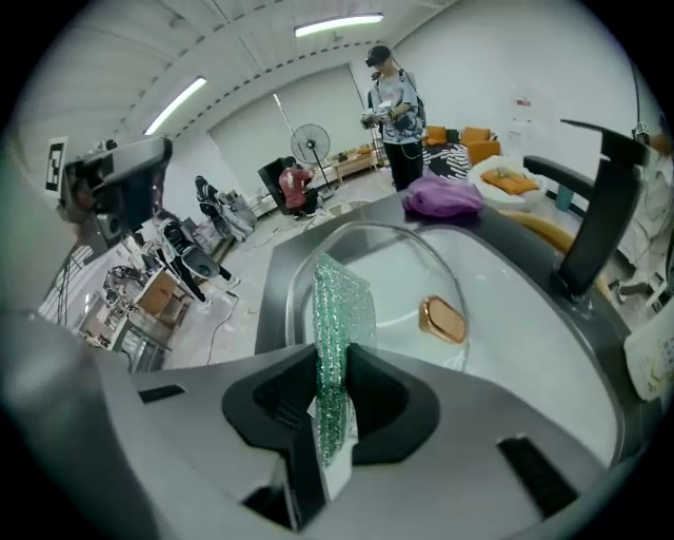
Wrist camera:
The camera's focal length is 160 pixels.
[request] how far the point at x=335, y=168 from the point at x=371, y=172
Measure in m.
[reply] Just about 0.87 m.
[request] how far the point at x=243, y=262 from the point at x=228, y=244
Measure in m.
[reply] Just about 1.35 m.
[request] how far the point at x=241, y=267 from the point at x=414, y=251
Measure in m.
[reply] Just about 2.66 m.
